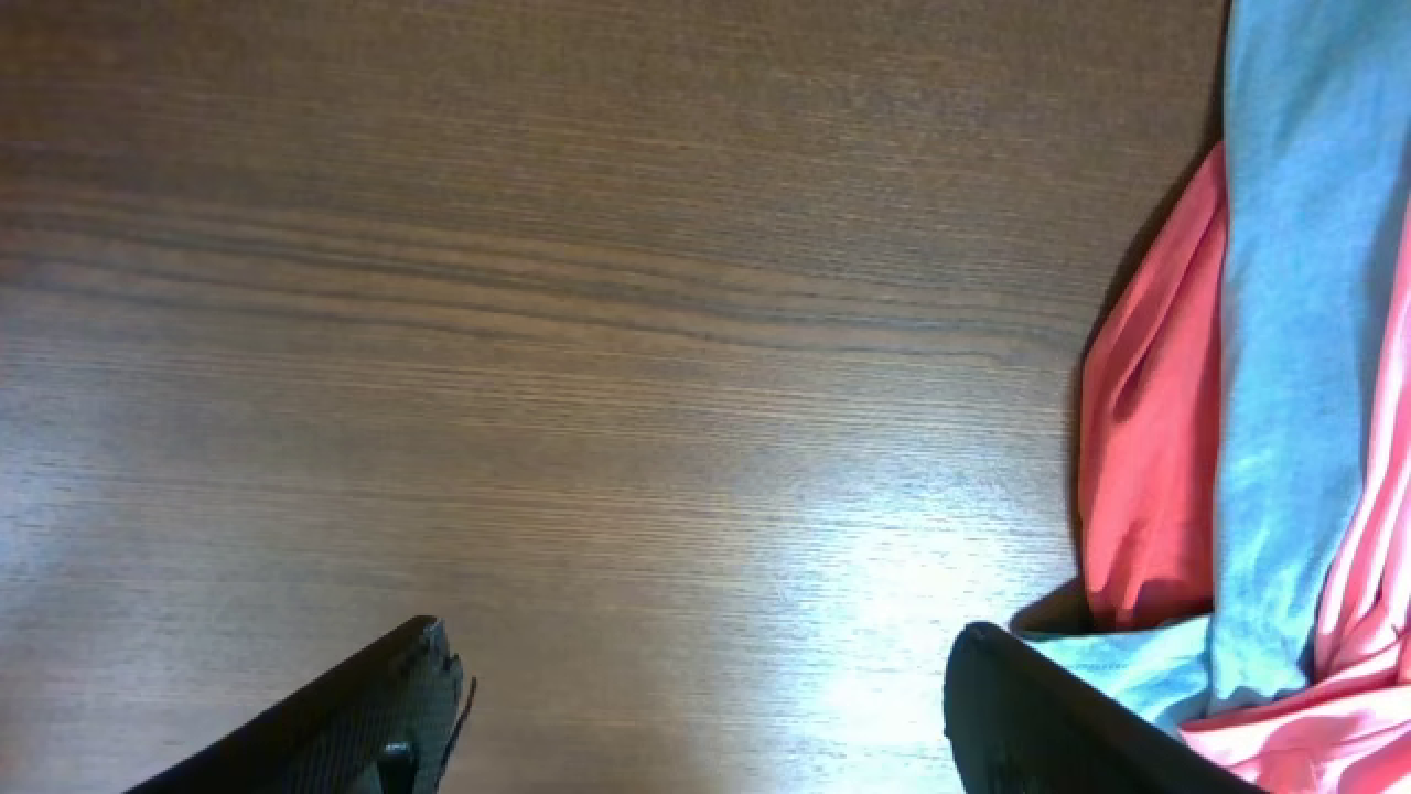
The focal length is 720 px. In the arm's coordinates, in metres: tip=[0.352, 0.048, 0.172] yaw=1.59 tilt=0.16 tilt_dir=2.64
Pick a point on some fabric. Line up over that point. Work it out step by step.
Fabric: pixel (1319, 742)
Spot straight below the gripper: (662, 352)
Gap right in the picture ≈ 0.260 m
Gap up in the picture ≈ -0.152 m
Picture right, in the arm's axes = (cos(yaw), sin(yaw)) = (cos(1.59), sin(1.59)) = (-0.019, 1.000)
Picture up, in the arm's axes = (-sin(yaw), cos(yaw)) = (-1.000, -0.019)
Move = gap right · picture right + gap up · picture up = 0.260 · (-0.019, 1.000) + (-0.152) · (-1.000, -0.019) = (0.147, 0.263) m
Target = tip + move = (0.352, 0.048) + (0.147, 0.263) = (0.499, 0.311) m
Distance to move = √(0.147² + 0.263²) = 0.301 m
Lined up already (within 0.02 m)? 0.301 ≥ 0.02, so no
